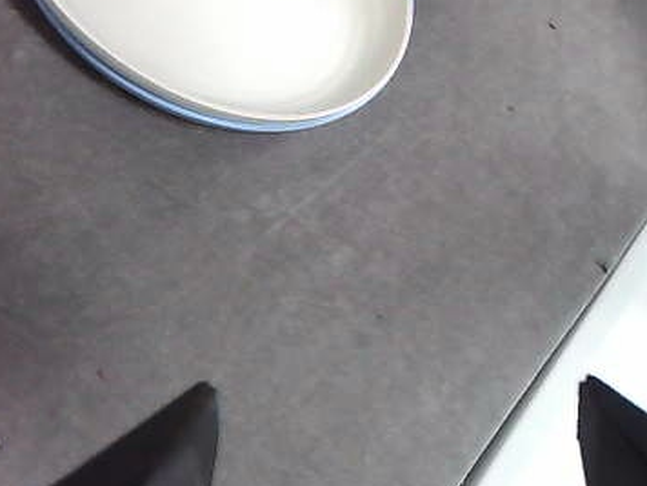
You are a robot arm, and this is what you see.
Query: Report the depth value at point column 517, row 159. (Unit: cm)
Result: 46.3 centimeters.
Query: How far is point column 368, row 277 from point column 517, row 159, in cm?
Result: 12.8 centimeters.
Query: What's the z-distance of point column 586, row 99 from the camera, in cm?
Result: 50.4 centimeters.
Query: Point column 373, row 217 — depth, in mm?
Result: 411 millimeters.
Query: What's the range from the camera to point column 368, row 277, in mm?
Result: 398 millimeters.
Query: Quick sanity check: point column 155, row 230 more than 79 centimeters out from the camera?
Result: No.
